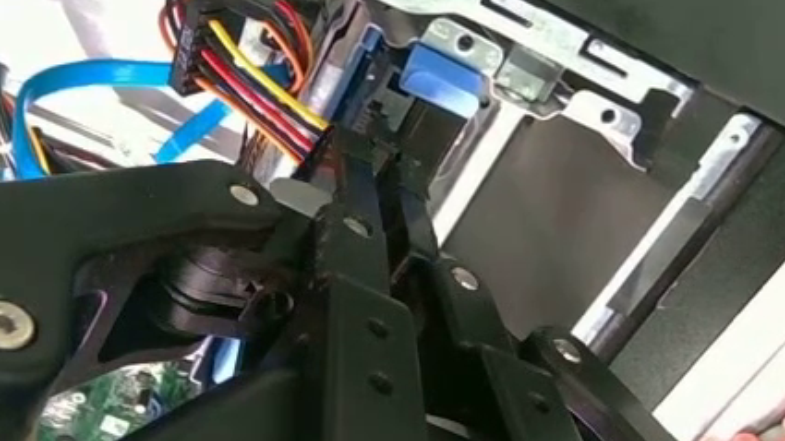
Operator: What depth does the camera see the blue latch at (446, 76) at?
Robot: Approx. 15.3 cm
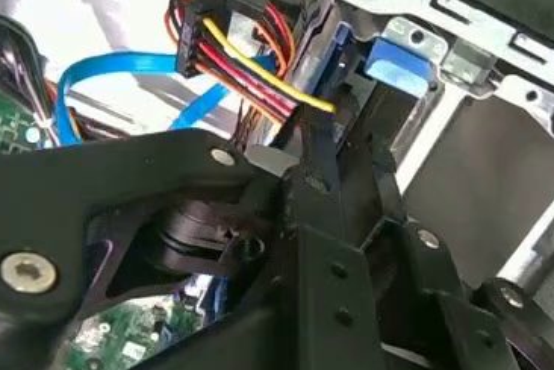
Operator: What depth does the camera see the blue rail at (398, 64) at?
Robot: Approx. 15.5 cm
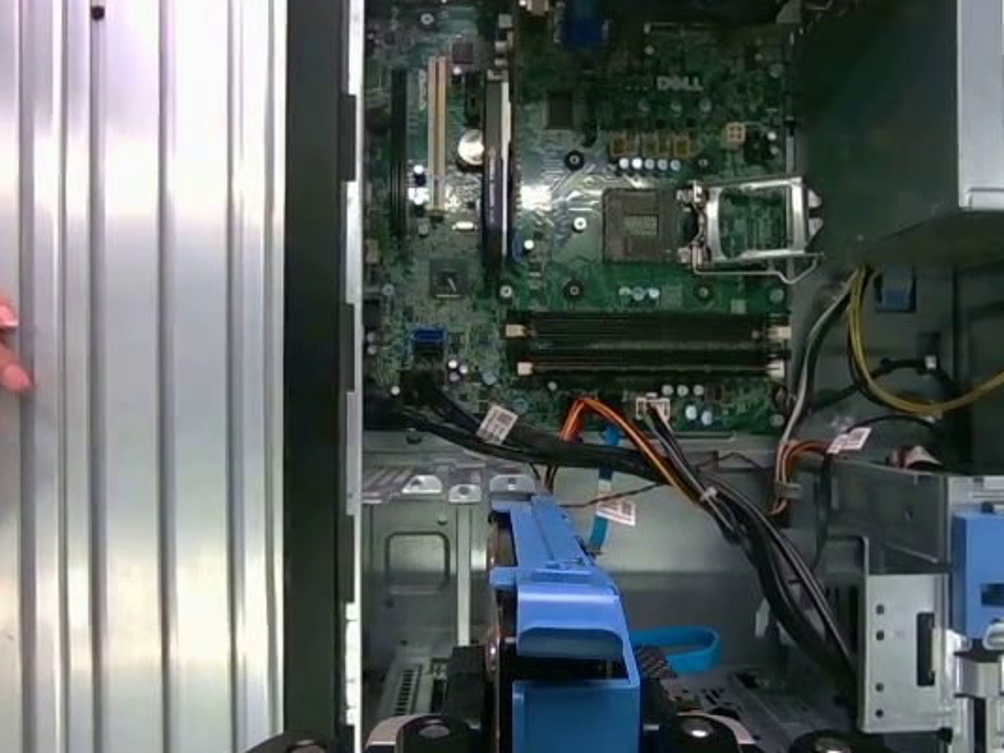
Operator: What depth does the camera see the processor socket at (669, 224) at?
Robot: Approx. 42.8 cm
